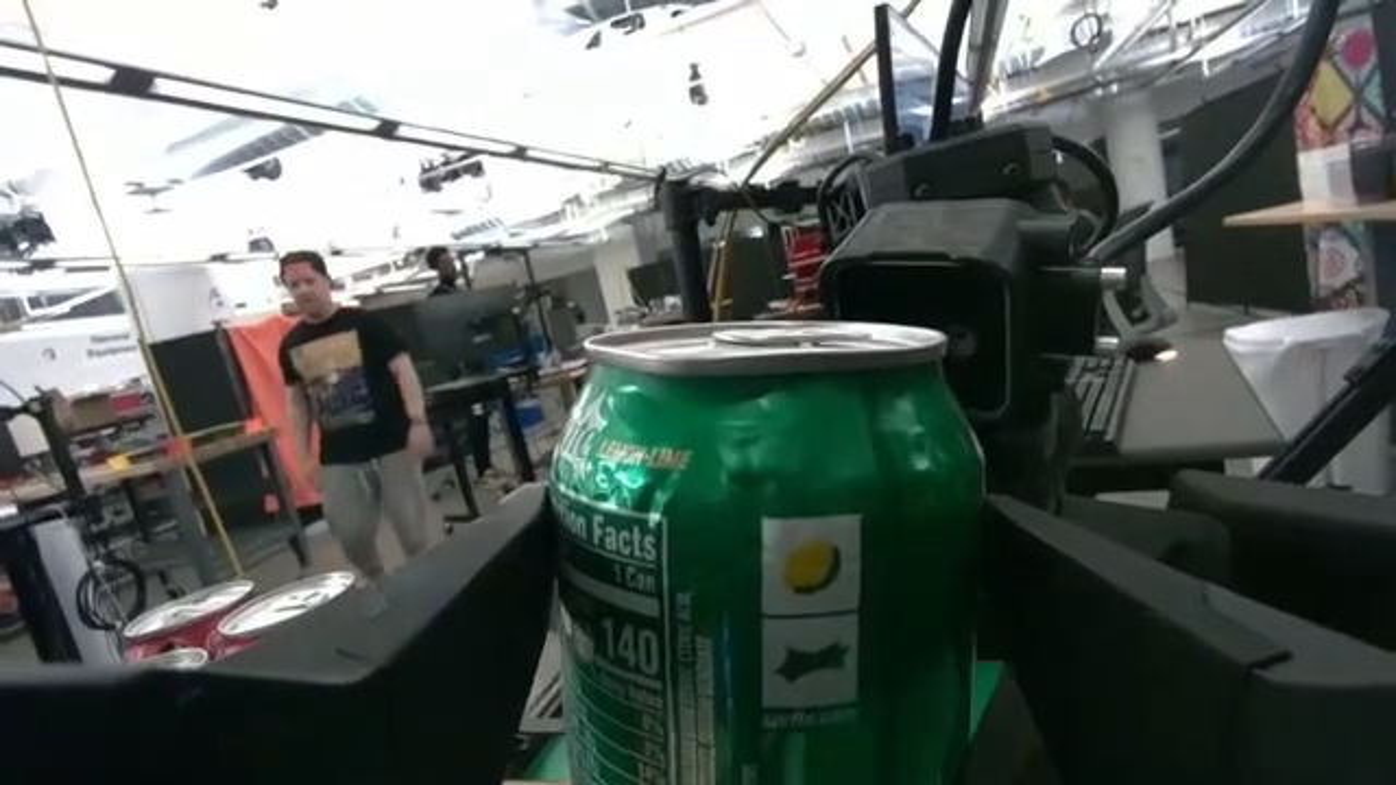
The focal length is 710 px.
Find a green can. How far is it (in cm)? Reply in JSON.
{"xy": [768, 461], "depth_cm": 8.2}
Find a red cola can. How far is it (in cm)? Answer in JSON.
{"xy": [177, 624], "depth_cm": 30.0}
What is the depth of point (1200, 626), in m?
0.07
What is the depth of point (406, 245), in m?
5.35
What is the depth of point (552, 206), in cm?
552.1
